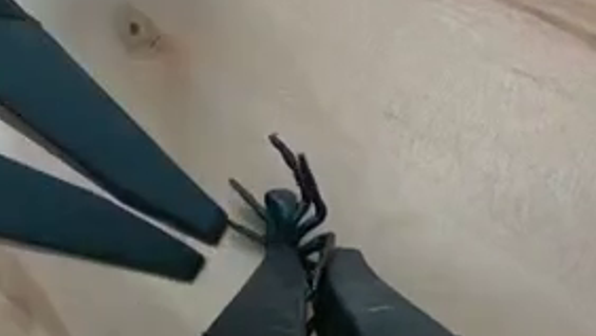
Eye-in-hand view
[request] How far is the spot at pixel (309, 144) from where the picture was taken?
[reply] ~4.8 inches
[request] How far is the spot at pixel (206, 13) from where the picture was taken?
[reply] ~5.4 inches
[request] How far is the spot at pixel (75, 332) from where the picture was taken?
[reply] ~5.8 inches
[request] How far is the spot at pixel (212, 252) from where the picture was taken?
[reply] ~5.1 inches
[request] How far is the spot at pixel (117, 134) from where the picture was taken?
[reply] ~3.4 inches
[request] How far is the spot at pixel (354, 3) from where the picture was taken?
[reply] ~4.7 inches
